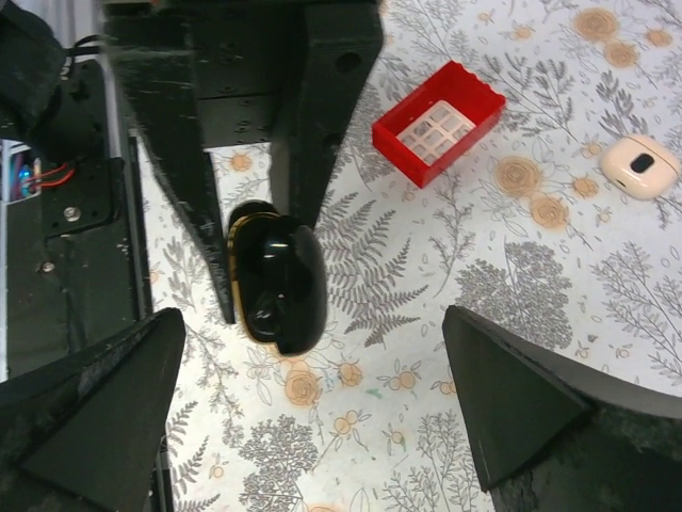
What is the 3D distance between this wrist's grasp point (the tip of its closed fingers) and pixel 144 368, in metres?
0.055

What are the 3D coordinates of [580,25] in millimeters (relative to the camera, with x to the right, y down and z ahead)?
(229, -221, 454)

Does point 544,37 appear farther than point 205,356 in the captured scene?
Yes

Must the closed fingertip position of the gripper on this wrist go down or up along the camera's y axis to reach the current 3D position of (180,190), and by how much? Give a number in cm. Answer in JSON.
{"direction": "up", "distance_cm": 4.2}

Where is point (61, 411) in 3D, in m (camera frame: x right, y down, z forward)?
(-0.049, 0.027, 0.077)

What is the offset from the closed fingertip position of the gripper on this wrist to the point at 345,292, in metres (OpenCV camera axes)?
(0.013, 0.011, 0.236)

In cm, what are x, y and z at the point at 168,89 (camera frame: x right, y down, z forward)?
(-4.6, -4.4, 12.0)

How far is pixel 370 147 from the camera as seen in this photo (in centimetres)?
42.8

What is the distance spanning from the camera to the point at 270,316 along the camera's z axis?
16.2cm

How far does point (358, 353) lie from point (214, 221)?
23.3 cm

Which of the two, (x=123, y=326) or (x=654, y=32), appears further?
(x=654, y=32)

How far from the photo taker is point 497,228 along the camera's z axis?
1.289 feet

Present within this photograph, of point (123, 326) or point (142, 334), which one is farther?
point (123, 326)

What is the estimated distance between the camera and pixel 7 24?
0.326 metres

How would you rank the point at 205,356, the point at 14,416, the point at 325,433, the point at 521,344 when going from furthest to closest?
the point at 205,356
the point at 325,433
the point at 521,344
the point at 14,416

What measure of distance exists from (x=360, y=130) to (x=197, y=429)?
29.8cm

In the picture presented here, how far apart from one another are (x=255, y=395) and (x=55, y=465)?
0.299 metres

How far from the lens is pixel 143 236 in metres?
0.424

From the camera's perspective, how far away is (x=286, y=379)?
366 millimetres

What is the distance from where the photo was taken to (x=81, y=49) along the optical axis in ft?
1.618

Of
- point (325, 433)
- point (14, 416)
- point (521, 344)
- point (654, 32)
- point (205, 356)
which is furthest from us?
point (654, 32)

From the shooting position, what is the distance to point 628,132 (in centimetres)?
41.2

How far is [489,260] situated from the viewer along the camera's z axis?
0.384 metres

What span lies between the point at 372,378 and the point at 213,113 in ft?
0.827

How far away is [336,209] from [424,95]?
13.0 centimetres

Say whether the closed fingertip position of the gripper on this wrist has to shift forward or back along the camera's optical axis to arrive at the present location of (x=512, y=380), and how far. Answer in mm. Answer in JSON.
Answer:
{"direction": "back", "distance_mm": 49}

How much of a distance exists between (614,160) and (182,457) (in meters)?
0.420
